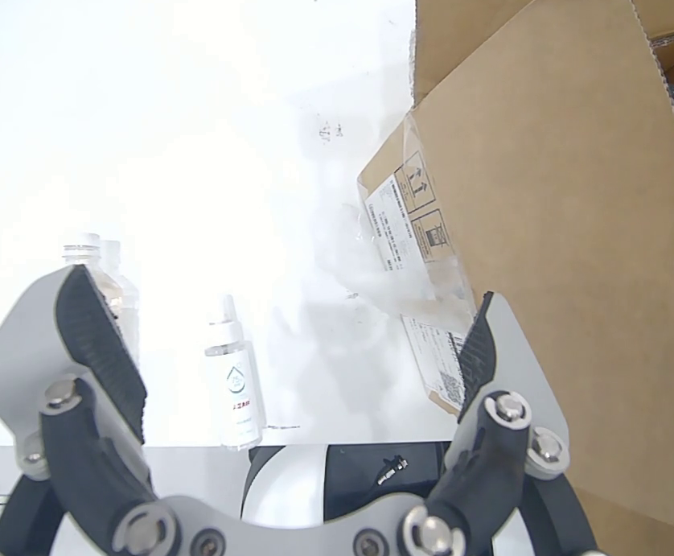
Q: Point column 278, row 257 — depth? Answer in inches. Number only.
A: 14.9
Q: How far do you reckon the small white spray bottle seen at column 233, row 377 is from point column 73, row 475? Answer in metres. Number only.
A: 0.276
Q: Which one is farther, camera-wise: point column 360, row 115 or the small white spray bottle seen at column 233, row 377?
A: point column 360, row 115
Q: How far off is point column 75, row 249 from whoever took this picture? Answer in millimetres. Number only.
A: 303
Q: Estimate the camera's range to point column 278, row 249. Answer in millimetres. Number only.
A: 379
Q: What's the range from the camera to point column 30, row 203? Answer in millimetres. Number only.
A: 336
